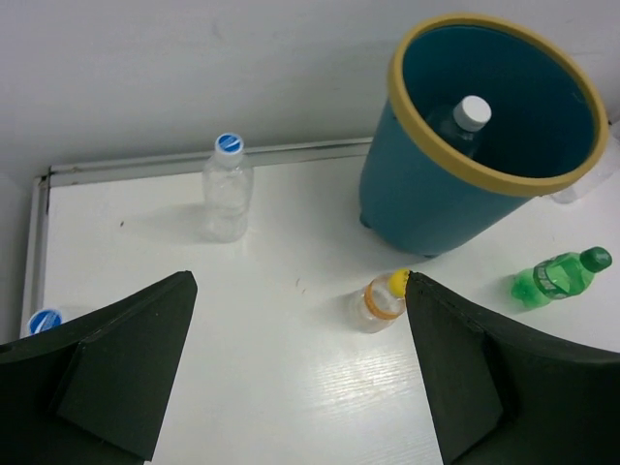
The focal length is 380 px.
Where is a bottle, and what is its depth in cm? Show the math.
Position in the image: (563, 276)
Opposite edges: (555, 257), (568, 297)
Apparent size = √((568 - 555)² + (297 - 257)²) = 42 px
True size ≈ 5.9 cm
Depth = focal length × true size / apparent size = 380 × 5.9 / 42 = 53.4 cm
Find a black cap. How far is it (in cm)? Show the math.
Position in the image: (595, 259)
Opposite edges: (590, 248), (601, 269)
Apparent size = √((601 - 590)² + (269 - 248)²) = 24 px
True size ≈ 3.0 cm
Depth = focal length × true size / apparent size = 380 × 3.0 / 24 = 47.5 cm
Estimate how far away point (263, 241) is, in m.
0.59
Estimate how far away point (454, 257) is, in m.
0.63
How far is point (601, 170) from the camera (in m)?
0.64
